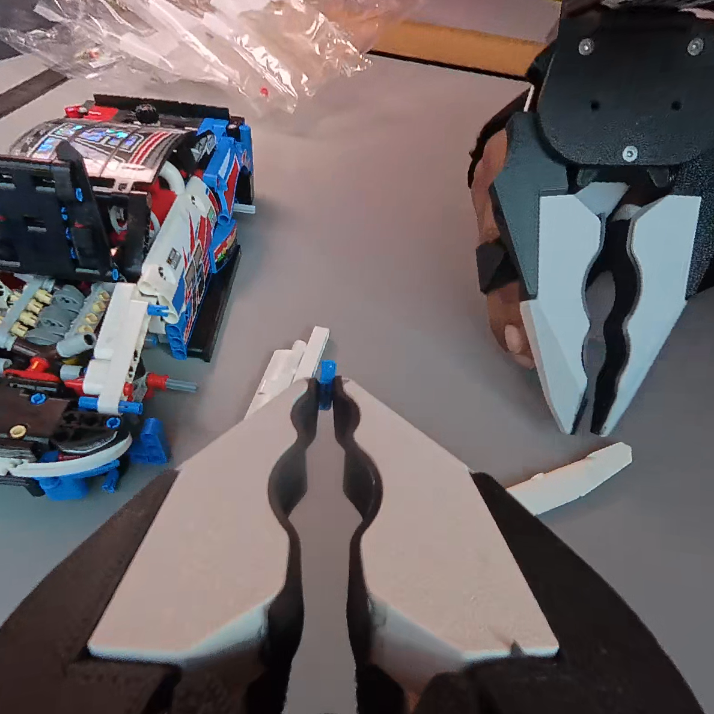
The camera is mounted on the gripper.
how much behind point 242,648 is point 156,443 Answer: 0.130 m.
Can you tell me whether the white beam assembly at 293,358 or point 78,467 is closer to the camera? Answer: Point 78,467.
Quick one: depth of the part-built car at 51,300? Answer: 0.223 m.
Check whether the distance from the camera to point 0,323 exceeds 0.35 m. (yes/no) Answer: No.
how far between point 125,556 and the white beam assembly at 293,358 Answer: 0.180 m.
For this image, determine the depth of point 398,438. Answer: 0.104 m.
